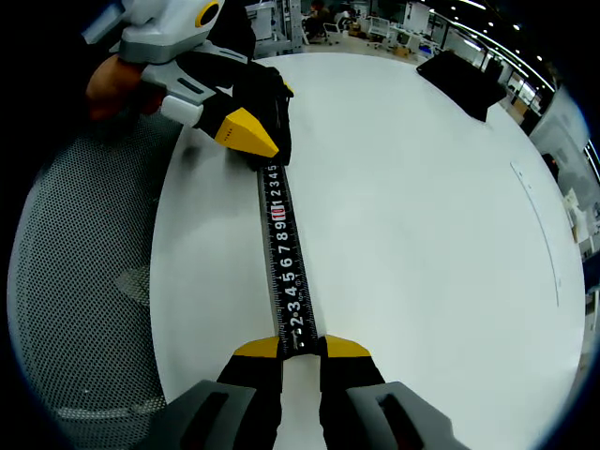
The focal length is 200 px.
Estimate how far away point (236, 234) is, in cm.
16.0
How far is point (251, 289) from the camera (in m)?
0.142
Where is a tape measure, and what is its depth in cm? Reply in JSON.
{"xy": [288, 283], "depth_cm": 12.3}
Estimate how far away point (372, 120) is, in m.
0.215
